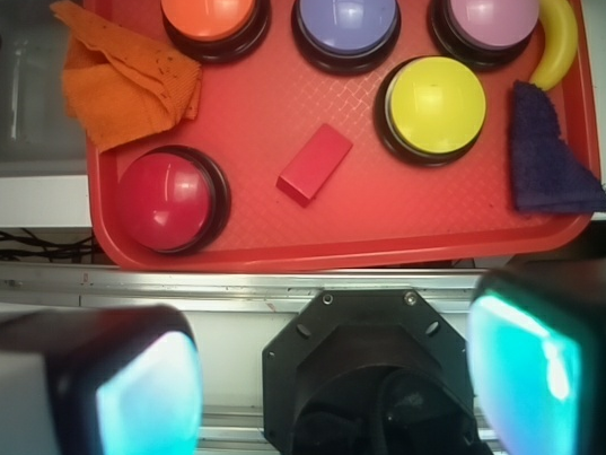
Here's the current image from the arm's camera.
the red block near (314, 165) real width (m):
0.03
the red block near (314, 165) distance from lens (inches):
11
